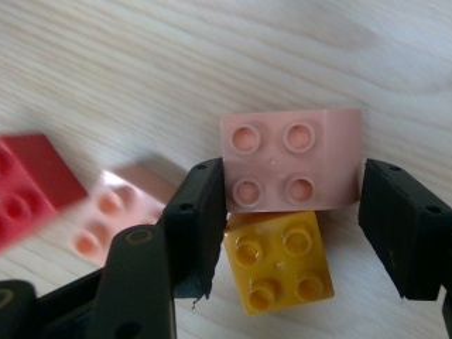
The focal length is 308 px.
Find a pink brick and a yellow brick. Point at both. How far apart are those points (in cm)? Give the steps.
Pink brick: pixel (290, 150), depth ≈ 8.4 cm
Yellow brick: pixel (280, 270), depth ≈ 8.7 cm
Offset across the image ≈ 3.4 cm
Depth offset = 8.7 - 8.4 = 0.3 cm
Total distance = √(offset across the image² + depth offset²) = √(3.4² + 0.3²) = 3.4 cm
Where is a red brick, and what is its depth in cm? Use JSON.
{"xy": [14, 188], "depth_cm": 10.2}
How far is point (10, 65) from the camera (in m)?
0.11
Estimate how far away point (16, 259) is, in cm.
12.7
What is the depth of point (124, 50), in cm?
11.2
